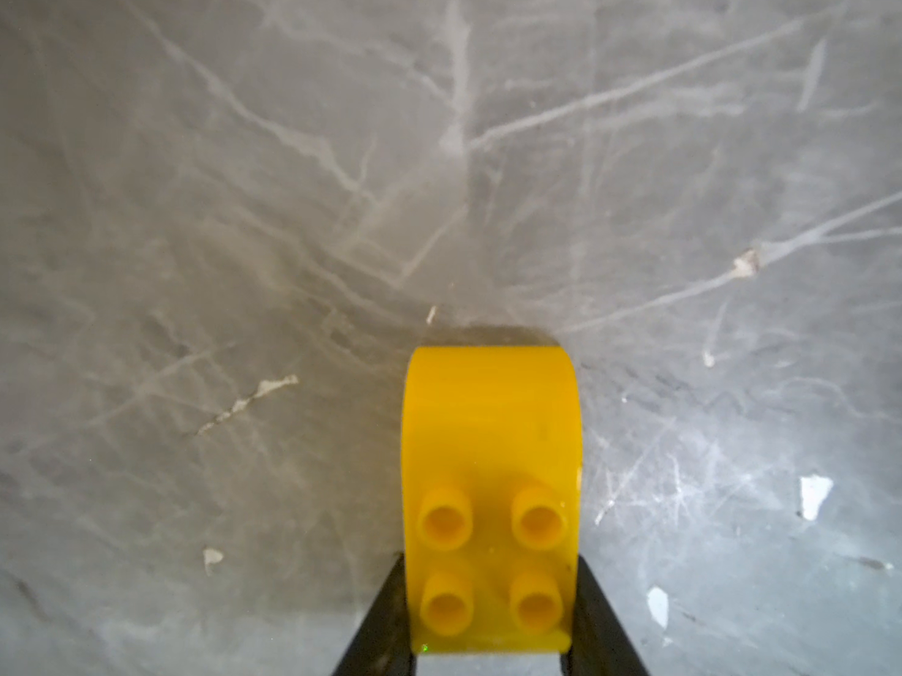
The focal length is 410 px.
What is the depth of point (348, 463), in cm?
9.2
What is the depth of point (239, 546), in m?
0.096
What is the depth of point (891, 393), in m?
0.090
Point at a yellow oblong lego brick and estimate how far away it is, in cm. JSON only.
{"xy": [447, 596], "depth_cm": 7.4}
